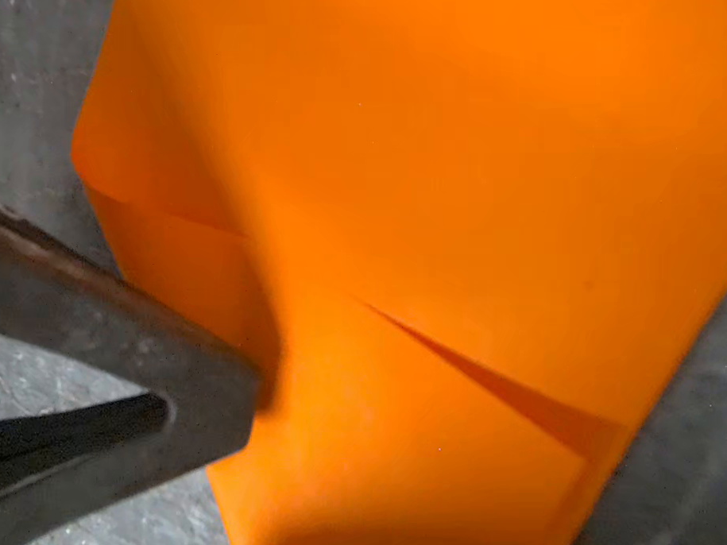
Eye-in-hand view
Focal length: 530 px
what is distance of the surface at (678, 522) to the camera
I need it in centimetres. 7.2 cm from the camera.
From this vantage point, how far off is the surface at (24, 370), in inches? The surface at (24, 370) sits about 4.8 in away.
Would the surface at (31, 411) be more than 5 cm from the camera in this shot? Yes
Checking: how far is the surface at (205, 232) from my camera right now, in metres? I'd say 0.092 m.
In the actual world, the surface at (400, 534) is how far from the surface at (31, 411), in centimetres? It comes to 10.0 cm.
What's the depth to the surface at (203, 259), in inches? 3.7 in.
